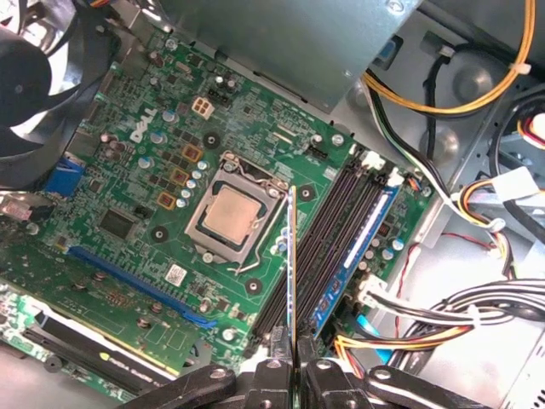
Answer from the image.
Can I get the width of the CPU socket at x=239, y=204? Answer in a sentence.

A grasp on the CPU socket at x=239, y=204 requires a jaw opening of about 4.9 cm.

